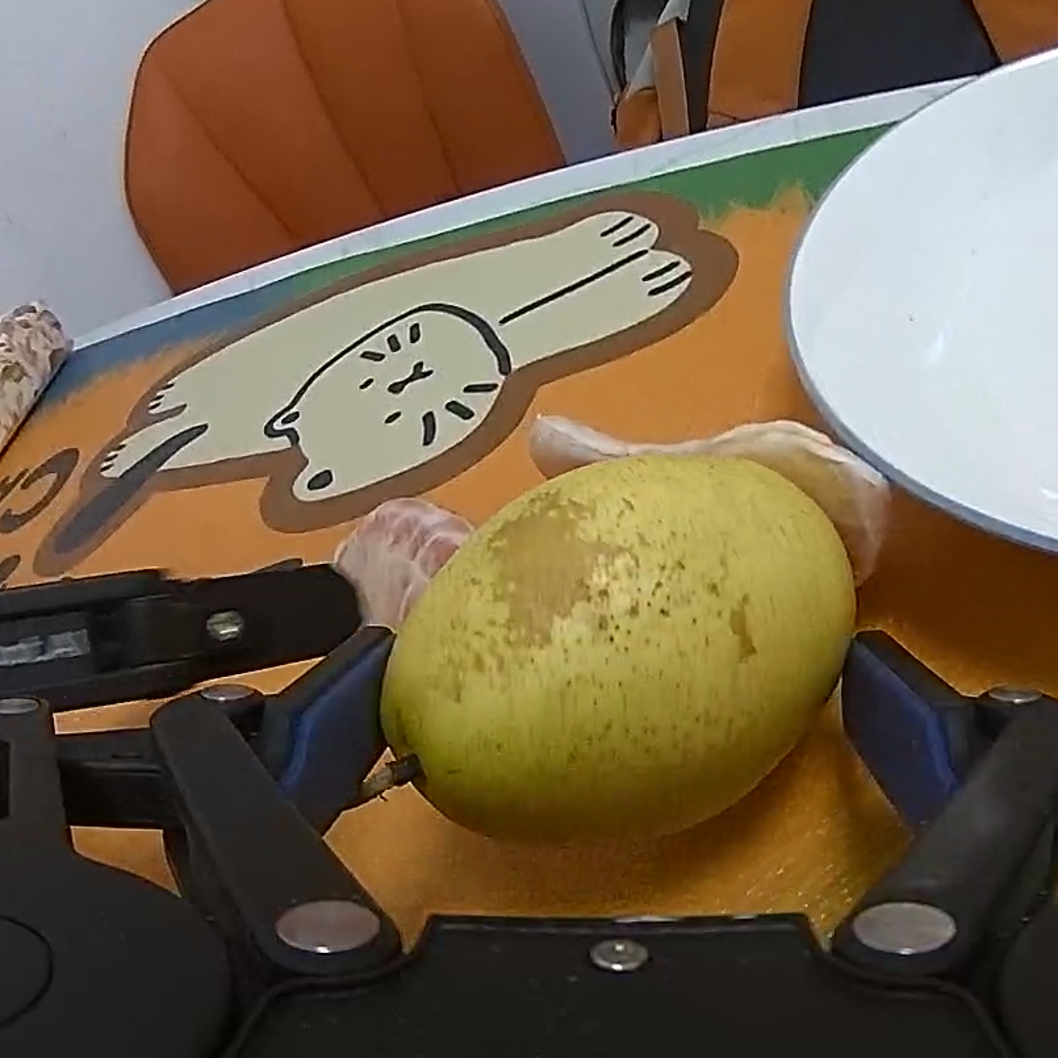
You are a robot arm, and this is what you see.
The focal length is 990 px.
[INFO] the large yellow pear at (x=615, y=659)_width: 0.066 meters
